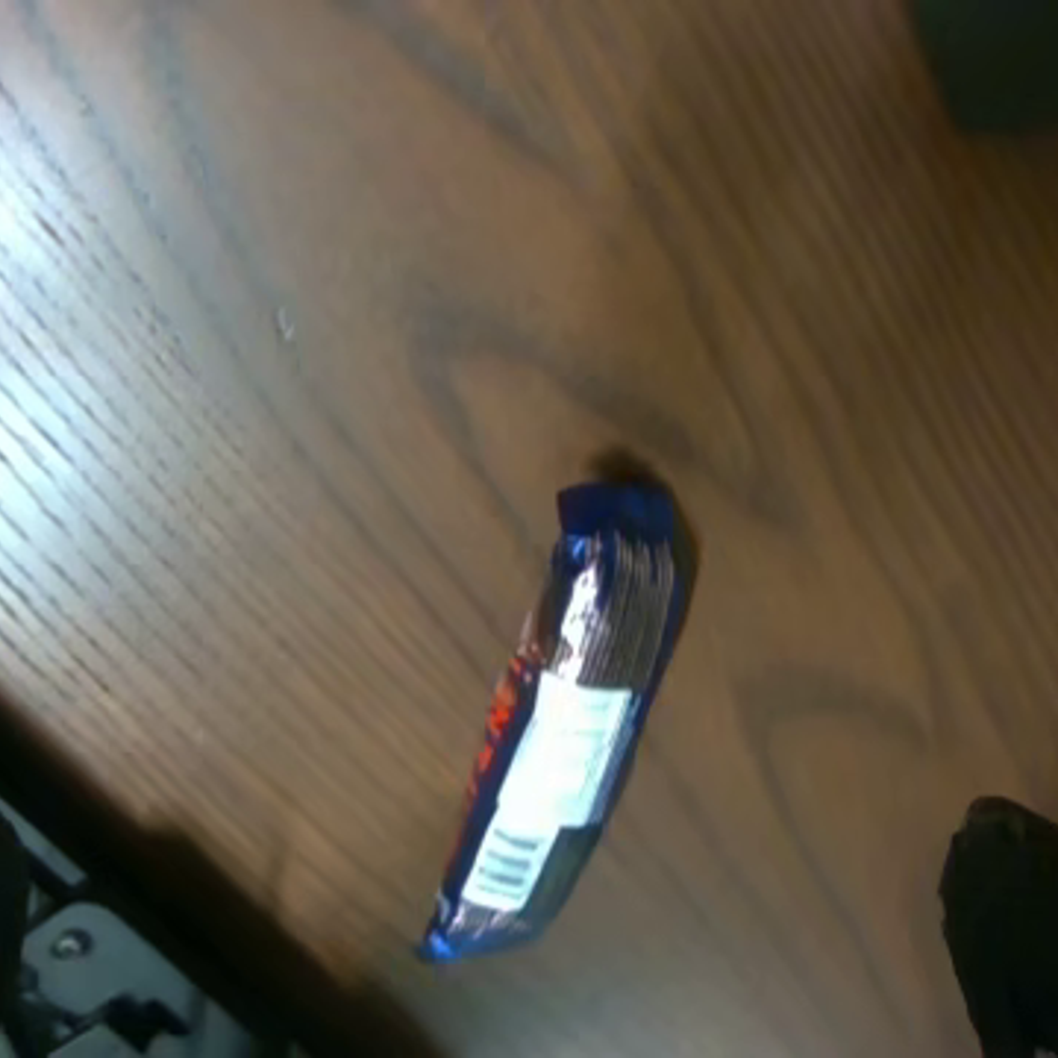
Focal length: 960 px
**Planning a pinch grasp on the glossy blue snack packet: how wide is it? Reply in plain English.**
From the image, the width of the glossy blue snack packet is estimated at 3.9 cm.

**Estimate depth: the glossy blue snack packet. Reply in plain English.**
The range from the camera to the glossy blue snack packet is 23.5 cm.

**Longest side of the glossy blue snack packet — how long? Reply in plain English.**
Based on the photo, the length of the glossy blue snack packet is estimated at 13.8 cm.

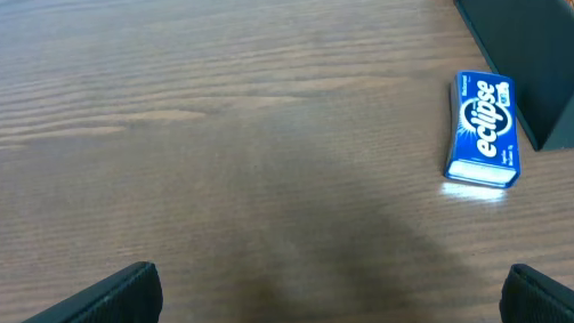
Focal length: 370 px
**Planning a pinch grasp on the small blue packet at (483, 162): how wide is it? Reply in plain English.**
From the image, the width of the small blue packet at (483, 162) is estimated at 3.7 cm.

**Estimate depth: the small blue packet at (483, 162). Reply in plain English.**
The range from the camera to the small blue packet at (483, 162) is 21.0 cm.

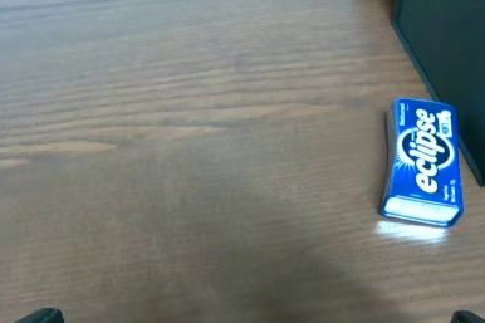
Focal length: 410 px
**Estimate depth: the small blue packet. Reply in plain English.**
The range from the camera to the small blue packet is 21.0 cm.

